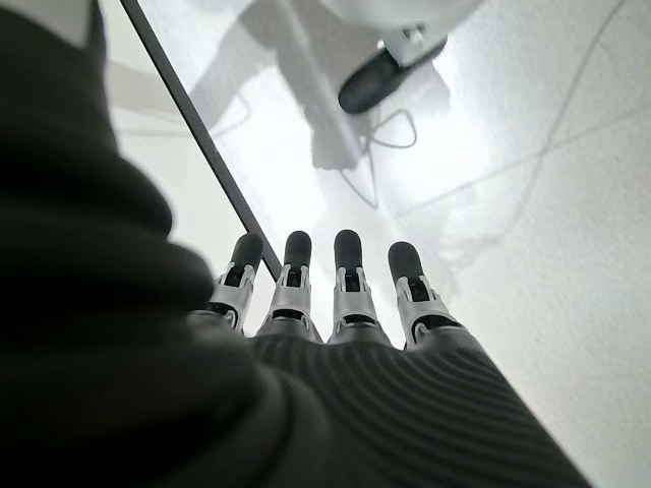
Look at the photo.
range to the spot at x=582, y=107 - 0.45 meters
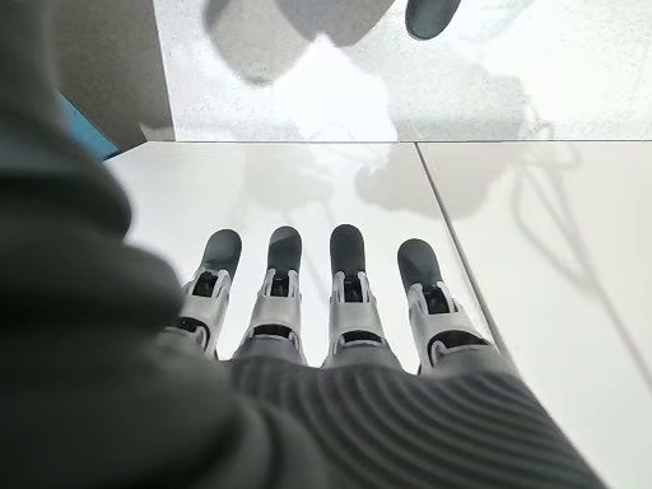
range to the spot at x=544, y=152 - 0.46 meters
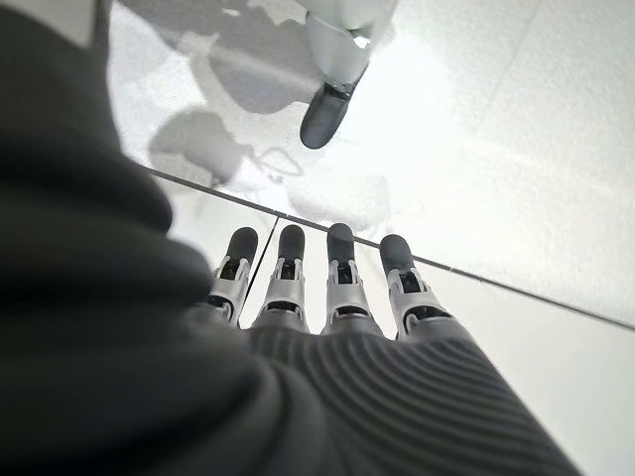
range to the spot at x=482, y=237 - 0.60 meters
